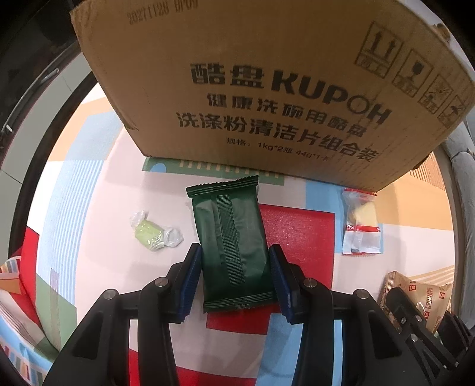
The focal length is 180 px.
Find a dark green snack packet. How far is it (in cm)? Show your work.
Position in the image: (230, 237)
Endpoints: (202, 249), (265, 240)
Size in pixels = sqrt((265 - 202)^2 + (249 - 240)^2) = 64 px
True size ≈ 4.2 cm
Depth = focal length * true size / size in pixels = 180 * 4.2 / 64 = 11.8 cm
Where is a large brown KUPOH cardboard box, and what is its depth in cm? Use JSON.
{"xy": [267, 88], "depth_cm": 7.4}
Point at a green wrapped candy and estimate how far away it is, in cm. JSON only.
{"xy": [153, 234], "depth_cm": 13.2}
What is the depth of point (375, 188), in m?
0.134
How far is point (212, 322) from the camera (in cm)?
11.8
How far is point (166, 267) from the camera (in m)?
0.132
